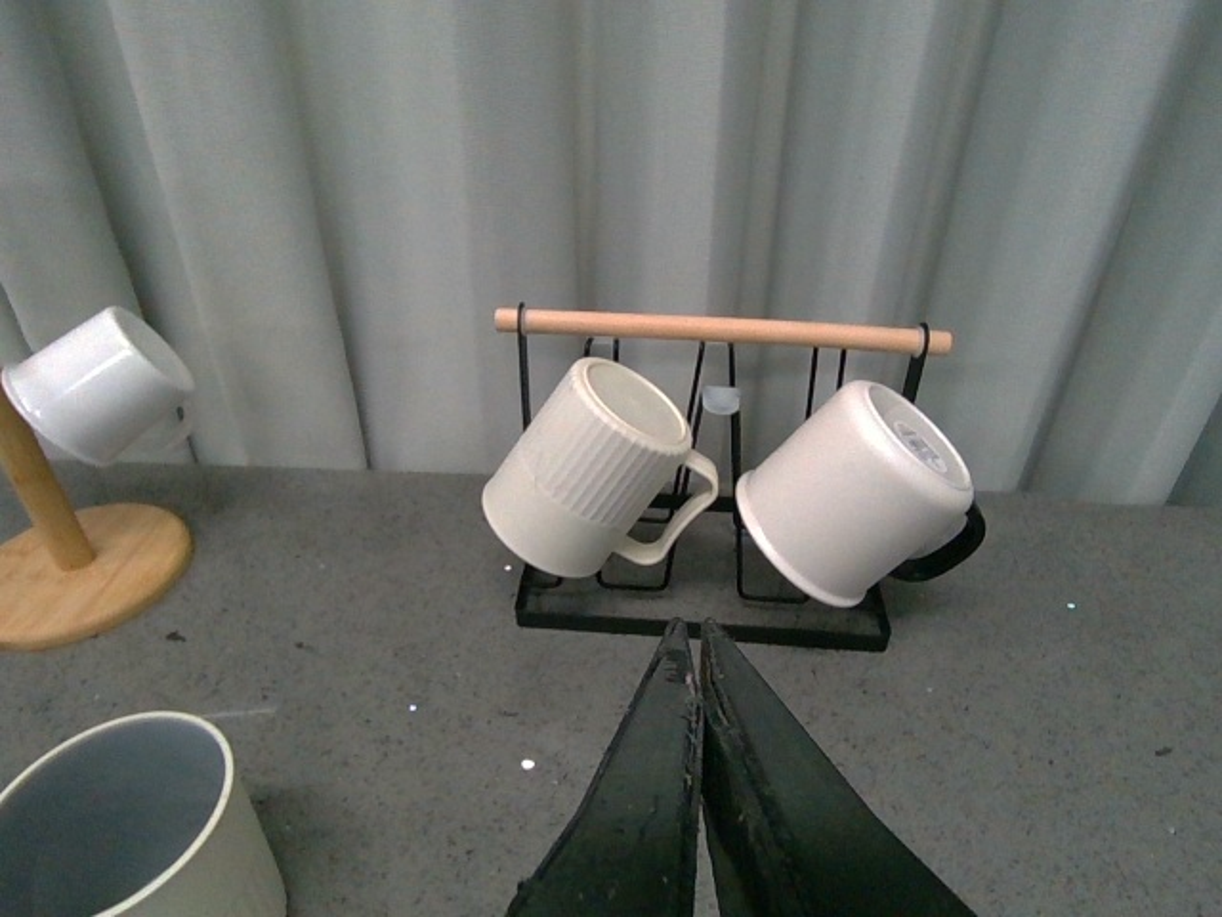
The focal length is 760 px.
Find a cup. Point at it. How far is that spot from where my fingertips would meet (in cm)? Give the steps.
Where the fingertips would meet: pixel (671, 638), depth: about 10.0 cm
Cup: pixel (608, 438), depth: about 36.9 cm
Ahead = object depth - fingertip depth = 36.9 - 10.0 = 26.9 cm
Right of the fingertips: about -1.0 cm
Down from the fingertips: about -3.7 cm
Distance = sqrt(ahead^2 + right^2 + down^2) = sqrt(26.9^2 + (-1.0)^2 + (-3.7)^2) = 27.2 cm
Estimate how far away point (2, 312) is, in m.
0.527
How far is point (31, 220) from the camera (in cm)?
48.8
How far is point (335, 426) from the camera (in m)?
0.590
